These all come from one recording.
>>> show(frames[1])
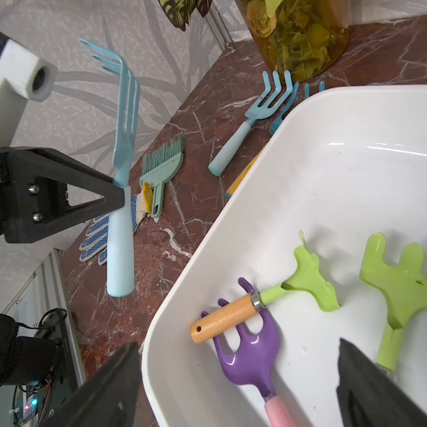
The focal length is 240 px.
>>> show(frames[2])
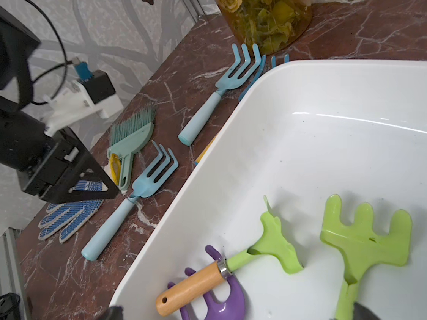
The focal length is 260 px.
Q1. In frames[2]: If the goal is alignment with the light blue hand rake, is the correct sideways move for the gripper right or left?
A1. left

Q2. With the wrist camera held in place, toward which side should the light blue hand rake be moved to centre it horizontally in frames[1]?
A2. right

